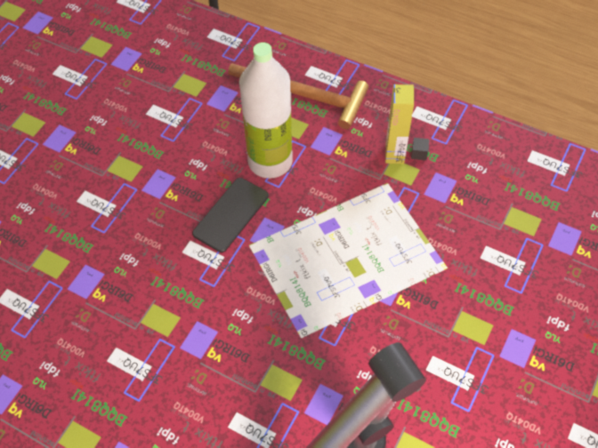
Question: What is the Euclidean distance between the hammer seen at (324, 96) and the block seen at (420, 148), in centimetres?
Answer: 23 centimetres

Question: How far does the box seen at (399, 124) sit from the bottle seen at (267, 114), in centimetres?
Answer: 25 centimetres

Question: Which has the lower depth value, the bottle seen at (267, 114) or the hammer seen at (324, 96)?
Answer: the bottle

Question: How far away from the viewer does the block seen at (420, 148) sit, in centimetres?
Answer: 159 centimetres

